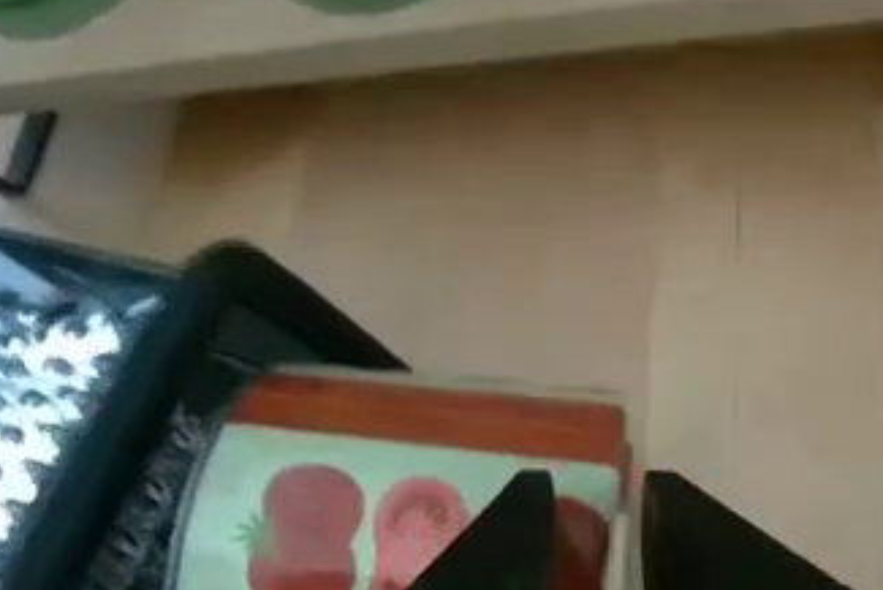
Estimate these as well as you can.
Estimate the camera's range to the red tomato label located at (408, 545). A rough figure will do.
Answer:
Around 114 millimeters
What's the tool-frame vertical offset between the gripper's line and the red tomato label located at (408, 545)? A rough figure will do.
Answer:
7 millimeters down
